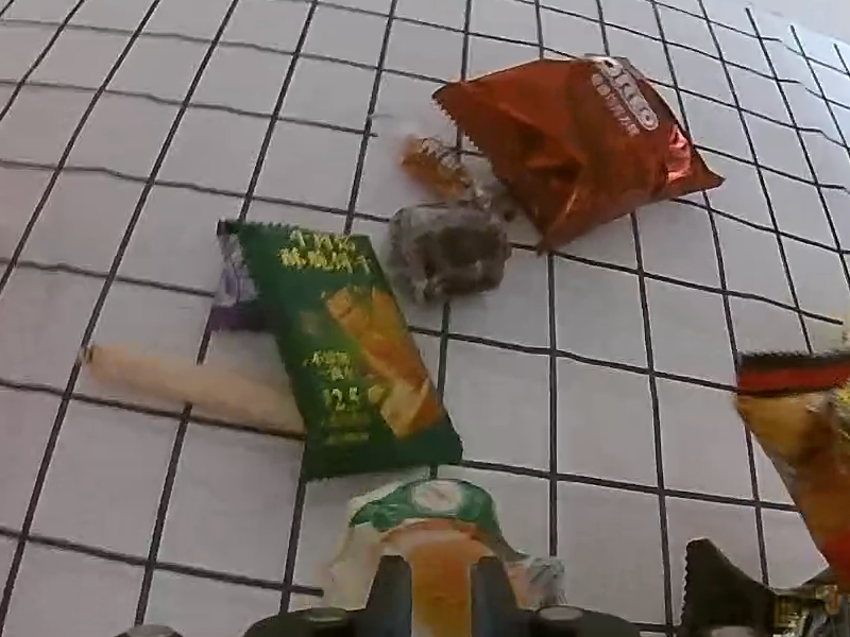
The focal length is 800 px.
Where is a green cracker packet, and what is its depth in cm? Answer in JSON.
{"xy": [369, 403], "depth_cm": 22.4}
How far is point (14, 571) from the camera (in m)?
0.193
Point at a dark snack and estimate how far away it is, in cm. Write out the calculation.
Position in the image: (445, 251)
Edge pixels: (391, 253), (508, 253)
Apparent size = 508 - 391 = 117 px
Real size: about 3.9 cm
Distance = focal length * real size / apparent size = 800 * 3.9 / 117 = 26.7 cm
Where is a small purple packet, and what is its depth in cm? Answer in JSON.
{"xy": [238, 308], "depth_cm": 24.7}
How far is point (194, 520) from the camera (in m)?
0.214
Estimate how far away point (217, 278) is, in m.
0.260
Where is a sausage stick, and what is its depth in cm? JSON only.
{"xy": [156, 375], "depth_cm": 23.0}
